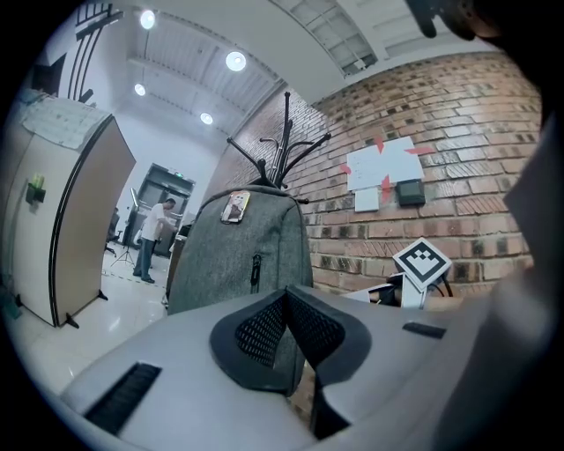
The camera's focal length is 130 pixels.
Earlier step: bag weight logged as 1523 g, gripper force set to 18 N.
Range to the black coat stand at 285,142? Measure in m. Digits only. 0.447
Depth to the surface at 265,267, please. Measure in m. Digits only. 0.187
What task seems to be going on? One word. Grasping
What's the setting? An indoor workspace or lab
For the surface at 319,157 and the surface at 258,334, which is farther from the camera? surface at 319,157
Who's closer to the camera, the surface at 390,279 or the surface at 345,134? surface at 390,279
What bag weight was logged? The logged bag weight was 1523 g.
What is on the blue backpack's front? The backpack is grey; it has a small picture tag.
